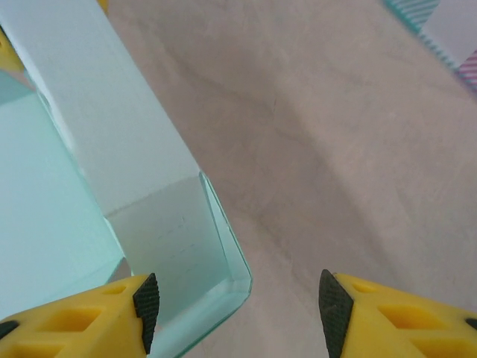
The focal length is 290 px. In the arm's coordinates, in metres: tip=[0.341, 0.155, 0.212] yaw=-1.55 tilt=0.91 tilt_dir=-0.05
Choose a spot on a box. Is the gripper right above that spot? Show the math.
Box: pixel (171, 224)
Where the gripper would land: (232, 297)
Error right in the picture ≈ -0.024 m
Error up in the picture ≈ 0.023 m
Picture right, in the arm's axes = (cos(yaw), sin(yaw)) = (cos(-1.55), sin(-1.55)) = (0.021, -1.000)
Picture up, in the arm's axes = (-sin(yaw), cos(yaw)) = (1.000, 0.021)
Move = error right · picture right + error up · picture up = -0.024 · (0.021, -1.000) + 0.023 · (1.000, 0.021) = (0.022, 0.024) m
New position = tip + move = (0.341, 0.155) + (0.022, 0.024) = (0.363, 0.179) m
Length of the move = √(0.022² + 0.024²) = 0.033 m
Lined up (within 0.02 m)? 0.033 ≥ 0.02, so no
